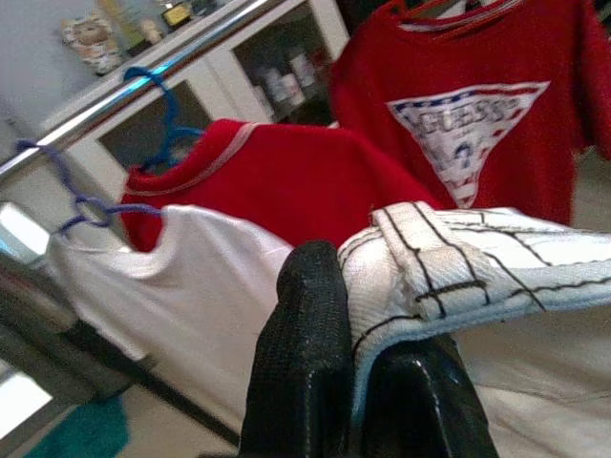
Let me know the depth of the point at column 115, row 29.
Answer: 108.2cm
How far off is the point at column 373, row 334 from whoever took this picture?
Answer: 6.2cm
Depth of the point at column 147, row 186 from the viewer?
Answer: 41.2cm
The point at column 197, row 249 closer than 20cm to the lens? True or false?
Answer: false
